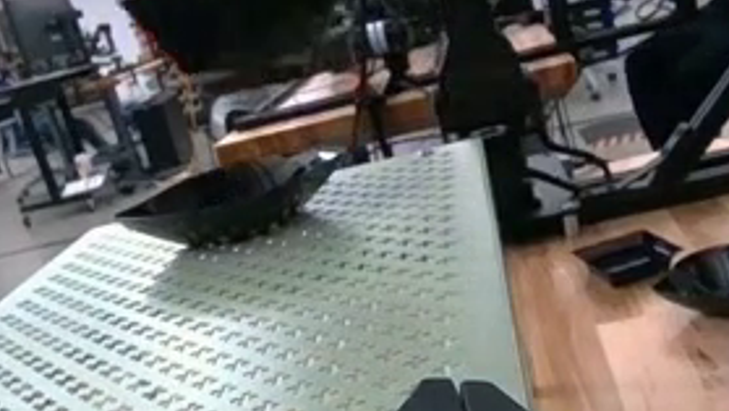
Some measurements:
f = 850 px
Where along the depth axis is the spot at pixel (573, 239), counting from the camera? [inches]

Around 34.5 inches.

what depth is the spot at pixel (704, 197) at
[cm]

Around 91.1 centimetres.

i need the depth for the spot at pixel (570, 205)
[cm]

Around 91.2 centimetres.

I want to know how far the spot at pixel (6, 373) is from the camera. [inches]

Around 12.8 inches.

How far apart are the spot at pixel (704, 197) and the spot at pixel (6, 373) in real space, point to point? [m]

Around 0.778 metres.

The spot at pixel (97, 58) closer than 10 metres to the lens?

Yes.

